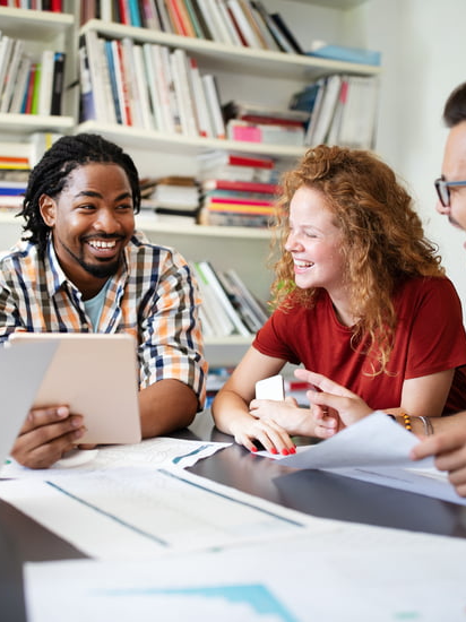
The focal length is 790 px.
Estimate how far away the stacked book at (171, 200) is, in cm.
305.3
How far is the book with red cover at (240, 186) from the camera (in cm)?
312.7
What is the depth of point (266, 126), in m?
3.18
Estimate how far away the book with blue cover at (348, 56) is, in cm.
325.6
